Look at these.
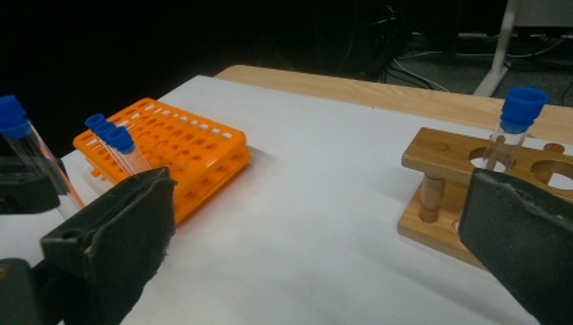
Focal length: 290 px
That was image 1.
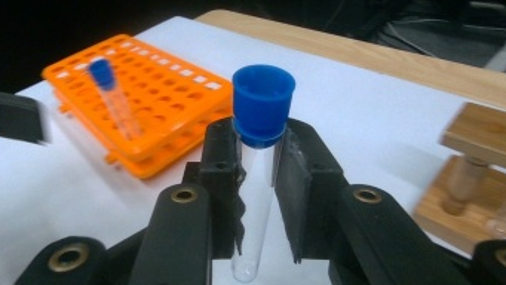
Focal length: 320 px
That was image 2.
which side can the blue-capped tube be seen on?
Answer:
left
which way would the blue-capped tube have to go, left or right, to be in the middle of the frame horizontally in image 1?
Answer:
right
